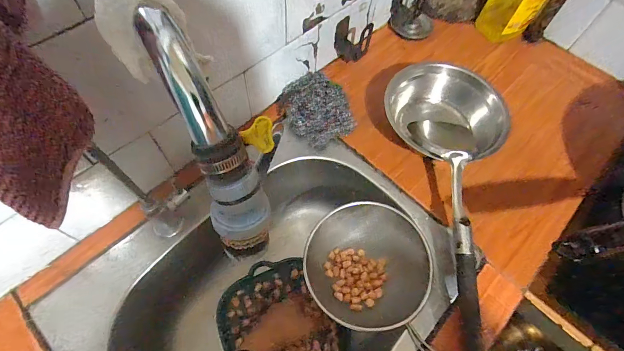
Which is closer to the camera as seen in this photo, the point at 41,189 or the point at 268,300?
the point at 41,189

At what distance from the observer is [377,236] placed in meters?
0.51

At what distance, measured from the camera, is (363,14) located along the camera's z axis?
603mm

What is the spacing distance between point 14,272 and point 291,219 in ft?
1.28

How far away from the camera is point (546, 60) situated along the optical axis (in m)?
0.67

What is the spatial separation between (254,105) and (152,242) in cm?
25.5

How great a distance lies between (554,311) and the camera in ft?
1.87

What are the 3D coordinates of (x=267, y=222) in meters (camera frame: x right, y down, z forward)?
(-0.034, 0.035, 0.251)

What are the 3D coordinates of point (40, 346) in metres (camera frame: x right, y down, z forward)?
(-0.320, 0.201, 0.395)

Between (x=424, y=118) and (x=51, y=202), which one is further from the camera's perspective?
(x=424, y=118)

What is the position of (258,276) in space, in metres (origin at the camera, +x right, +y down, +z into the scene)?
(-0.087, 0.165, 0.546)

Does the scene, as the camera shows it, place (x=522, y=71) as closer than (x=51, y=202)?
No

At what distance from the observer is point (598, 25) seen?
0.63 meters

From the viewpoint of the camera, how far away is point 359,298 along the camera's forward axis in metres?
0.46

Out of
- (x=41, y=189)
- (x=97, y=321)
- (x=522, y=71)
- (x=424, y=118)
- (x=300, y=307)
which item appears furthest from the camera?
(x=522, y=71)

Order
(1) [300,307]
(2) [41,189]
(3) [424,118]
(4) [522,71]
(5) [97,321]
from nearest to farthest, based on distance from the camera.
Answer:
(2) [41,189] → (5) [97,321] → (1) [300,307] → (3) [424,118] → (4) [522,71]

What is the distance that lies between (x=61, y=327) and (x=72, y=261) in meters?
0.08

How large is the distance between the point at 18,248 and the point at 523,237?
66.1 cm

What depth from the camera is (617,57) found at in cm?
64.6

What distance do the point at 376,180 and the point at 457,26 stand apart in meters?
0.41

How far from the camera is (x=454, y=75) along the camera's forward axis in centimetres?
55.3

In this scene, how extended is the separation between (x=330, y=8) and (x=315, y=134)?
0.20 m

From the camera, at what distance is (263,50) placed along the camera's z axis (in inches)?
18.71
